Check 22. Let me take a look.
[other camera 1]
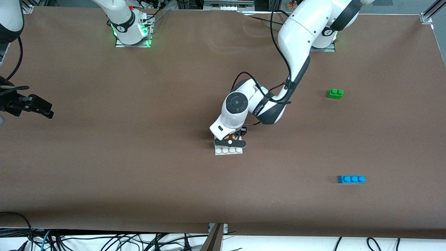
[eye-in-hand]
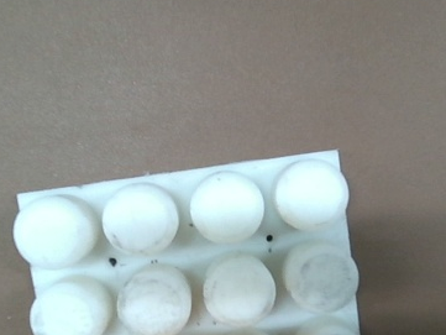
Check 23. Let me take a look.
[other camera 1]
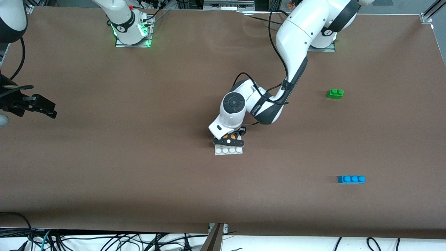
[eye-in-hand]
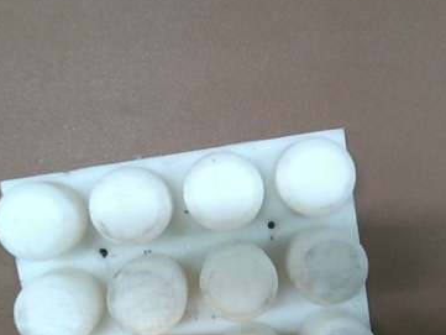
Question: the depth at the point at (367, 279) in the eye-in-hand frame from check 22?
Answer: 199mm.

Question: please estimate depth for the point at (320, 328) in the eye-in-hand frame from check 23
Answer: About 168mm.

